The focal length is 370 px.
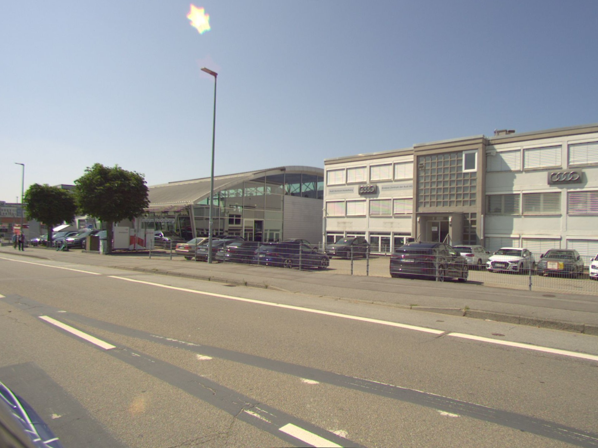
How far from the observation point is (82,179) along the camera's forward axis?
97.7 feet

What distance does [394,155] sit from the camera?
3193cm

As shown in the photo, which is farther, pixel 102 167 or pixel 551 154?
pixel 102 167

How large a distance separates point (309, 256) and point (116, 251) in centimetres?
1954

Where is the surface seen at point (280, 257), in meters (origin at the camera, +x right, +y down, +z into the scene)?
(-0.74, 1.37, 15.61)

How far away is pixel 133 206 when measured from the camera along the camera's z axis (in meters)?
28.9

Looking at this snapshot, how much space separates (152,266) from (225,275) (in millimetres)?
6146

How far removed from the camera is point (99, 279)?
13.8 meters

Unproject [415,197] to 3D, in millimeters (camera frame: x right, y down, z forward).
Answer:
(9321, -2063, 29469)

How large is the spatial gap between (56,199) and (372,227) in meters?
31.2

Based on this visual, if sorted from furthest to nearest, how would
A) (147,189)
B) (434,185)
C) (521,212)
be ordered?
1. (434,185)
2. (147,189)
3. (521,212)

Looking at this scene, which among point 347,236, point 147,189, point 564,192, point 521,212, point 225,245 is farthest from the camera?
point 347,236

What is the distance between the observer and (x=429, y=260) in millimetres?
12744

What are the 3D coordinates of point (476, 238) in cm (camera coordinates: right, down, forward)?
(1561, 119, 3200)

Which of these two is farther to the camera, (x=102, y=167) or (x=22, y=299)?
(x=102, y=167)

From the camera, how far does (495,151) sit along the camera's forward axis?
86.6 feet

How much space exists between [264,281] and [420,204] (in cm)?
2093

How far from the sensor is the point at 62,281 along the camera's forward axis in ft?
42.0

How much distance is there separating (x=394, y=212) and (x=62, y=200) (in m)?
32.6

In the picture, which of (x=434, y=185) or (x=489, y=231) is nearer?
(x=489, y=231)

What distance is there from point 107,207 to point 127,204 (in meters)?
1.37

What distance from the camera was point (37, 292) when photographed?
10.2m

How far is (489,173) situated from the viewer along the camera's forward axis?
26.6 m
